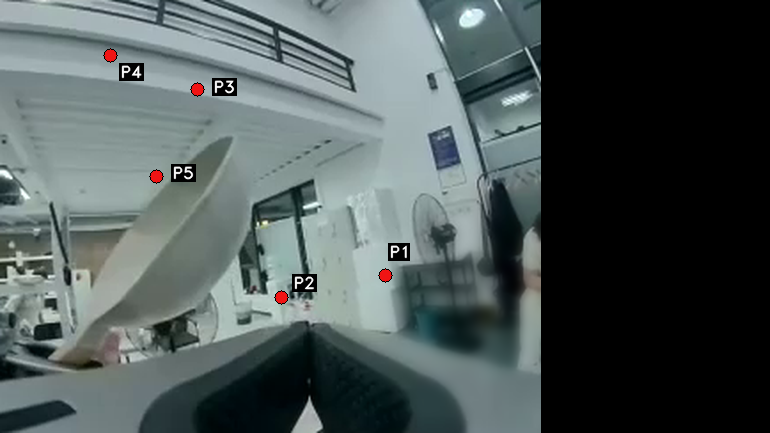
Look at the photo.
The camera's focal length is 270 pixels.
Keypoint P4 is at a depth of 5.2 ft.
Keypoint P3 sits 6.3 ft from the camera.
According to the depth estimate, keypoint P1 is 9.7 ft from the camera.
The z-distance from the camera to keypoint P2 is 17.5 ft.
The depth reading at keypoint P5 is 14.4 ft.
